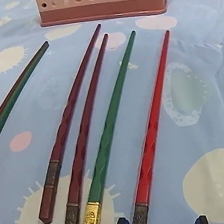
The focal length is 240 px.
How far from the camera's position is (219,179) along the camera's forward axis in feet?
0.418

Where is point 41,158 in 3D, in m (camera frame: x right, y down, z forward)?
(-0.051, 0.030, 0.164)

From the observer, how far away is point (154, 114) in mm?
172

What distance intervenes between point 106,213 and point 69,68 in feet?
0.502

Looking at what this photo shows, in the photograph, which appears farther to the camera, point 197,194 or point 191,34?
point 191,34

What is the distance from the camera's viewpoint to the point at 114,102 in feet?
0.617

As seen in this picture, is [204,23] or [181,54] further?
[204,23]

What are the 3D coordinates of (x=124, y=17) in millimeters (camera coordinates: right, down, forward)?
(11, -128, 309)

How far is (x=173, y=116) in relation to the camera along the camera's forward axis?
169mm

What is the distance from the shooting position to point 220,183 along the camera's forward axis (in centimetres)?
12.6

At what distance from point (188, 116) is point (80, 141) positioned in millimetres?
78

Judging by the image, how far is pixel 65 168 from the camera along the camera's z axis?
0.154 metres

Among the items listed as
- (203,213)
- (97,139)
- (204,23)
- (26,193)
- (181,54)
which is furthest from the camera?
(204,23)

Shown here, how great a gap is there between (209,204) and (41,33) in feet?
0.998

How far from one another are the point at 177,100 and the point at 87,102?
70 mm

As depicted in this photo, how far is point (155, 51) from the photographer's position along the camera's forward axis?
23.3cm

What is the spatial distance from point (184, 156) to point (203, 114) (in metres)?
0.039

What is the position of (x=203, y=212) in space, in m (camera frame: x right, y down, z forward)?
(0.049, 0.054, 0.116)

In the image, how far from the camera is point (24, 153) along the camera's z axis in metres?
0.170

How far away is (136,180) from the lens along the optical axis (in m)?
0.138

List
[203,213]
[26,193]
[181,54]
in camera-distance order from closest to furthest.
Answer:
[203,213], [26,193], [181,54]

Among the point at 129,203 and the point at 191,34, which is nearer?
the point at 129,203

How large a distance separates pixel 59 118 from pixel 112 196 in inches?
3.24
